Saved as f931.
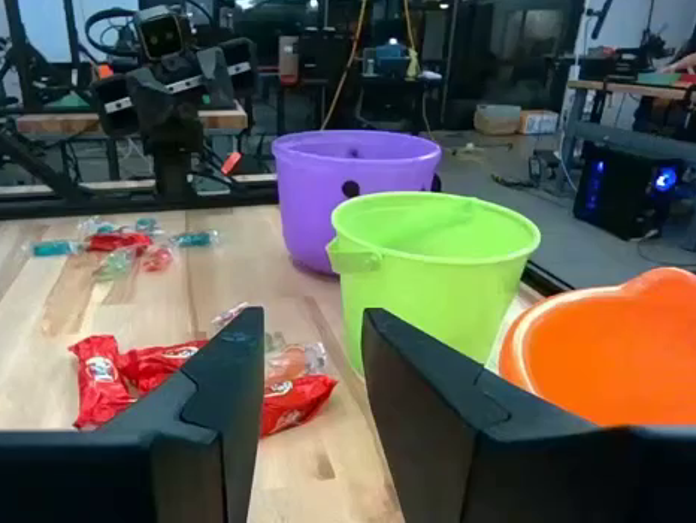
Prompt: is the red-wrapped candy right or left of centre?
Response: left

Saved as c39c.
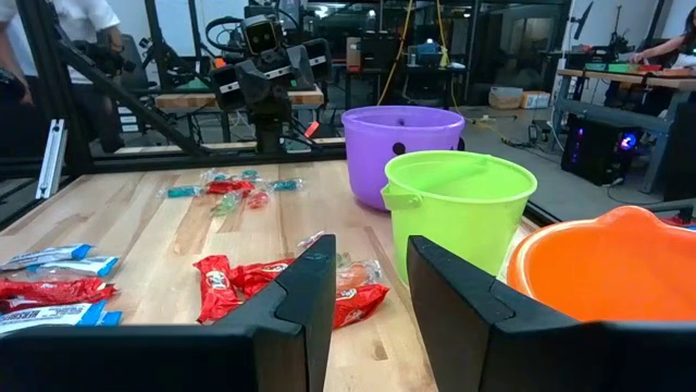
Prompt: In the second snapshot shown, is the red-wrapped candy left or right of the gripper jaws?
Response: left

